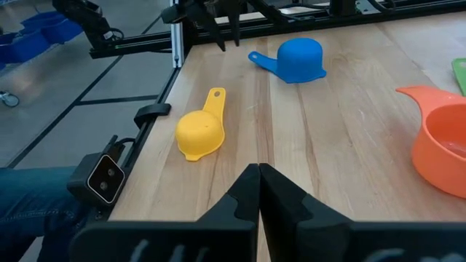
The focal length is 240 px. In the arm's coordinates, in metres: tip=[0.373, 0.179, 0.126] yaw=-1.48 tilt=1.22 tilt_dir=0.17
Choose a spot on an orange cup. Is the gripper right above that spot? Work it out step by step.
Orange cup: pixel (439, 148)
Where the gripper would land: below the image
Offset right in the image ≈ 0.144 m
Offset up in the image ≈ 0.065 m
Image right, in the arm's axes = (cos(yaw), sin(yaw)) = (cos(-1.48), sin(-1.48)) = (0.091, -0.996)
Image up, in the arm's axes = (-sin(yaw), cos(yaw)) = (0.996, 0.091)
Move = offset right · image right + offset up · image up = 0.144 · (0.091, -0.996) + 0.065 · (0.996, 0.091) = (0.078, -0.138) m
Goal = tip + move = (0.373, 0.179) + (0.078, -0.138) = (0.451, 0.041) m
Length of the move = √(0.078² + (-0.138)²) = 0.159 m
Lined up (within 0.02 m)? 0.159 ≥ 0.02, so no
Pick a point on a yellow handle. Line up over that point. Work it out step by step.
Yellow handle: pixel (214, 105)
Where the gripper would land: below the image
Offset right in the image ≈ -0.065 m
Offset up in the image ≈ 0.229 m
Image right, in the arm's axes = (cos(yaw), sin(yaw)) = (cos(-1.48), sin(-1.48)) = (0.091, -0.996)
Image up, in the arm's axes = (-sin(yaw), cos(yaw)) = (0.996, 0.091)
Move = offset right · image right + offset up · image up = -0.065 · (0.091, -0.996) + 0.229 · (0.996, 0.091) = (0.222, 0.086) m
Goal = tip + move = (0.373, 0.179) + (0.222, 0.086) = (0.595, 0.265) m
Length of the move = √(0.222² + 0.086²) = 0.238 m
Already lined up (within 0.02 m)? 0.238 ≥ 0.02, so no
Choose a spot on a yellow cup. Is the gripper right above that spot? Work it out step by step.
Yellow cup: pixel (199, 134)
Where the gripper would land: below the image
Offset right in the image ≈ -0.073 m
Offset up in the image ≈ 0.145 m
Image right, in the arm's axes = (cos(yaw), sin(yaw)) = (cos(-1.48), sin(-1.48)) = (0.091, -0.996)
Image up, in the arm's axes = (-sin(yaw), cos(yaw)) = (0.996, 0.091)
Move = offset right · image right + offset up · image up = -0.073 · (0.091, -0.996) + 0.145 · (0.996, 0.091) = (0.138, 0.086) m
Goal = tip + move = (0.373, 0.179) + (0.138, 0.086) = (0.511, 0.265) m
Length of the move = √(0.138² + 0.086²) = 0.163 m
Lined up (within 0.02 m)? 0.163 ≥ 0.02, so no
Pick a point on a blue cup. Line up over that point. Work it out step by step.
Blue cup: pixel (296, 65)
Where the gripper would land: below the image
Offset right in the image ≈ 0.068 m
Offset up in the image ≈ 0.272 m
Image right, in the arm's axes = (cos(yaw), sin(yaw)) = (cos(-1.48), sin(-1.48)) = (0.091, -0.996)
Image up, in the arm's axes = (-sin(yaw), cos(yaw)) = (0.996, 0.091)
Move = offset right · image right + offset up · image up = 0.068 · (0.091, -0.996) + 0.272 · (0.996, 0.091) = (0.277, -0.043) m
Goal = tip + move = (0.373, 0.179) + (0.277, -0.043) = (0.650, 0.136) m
Length of the move = √(0.277² + (-0.043)²) = 0.280 m
Already lined up (within 0.02 m)? 0.280 ≥ 0.02, so no
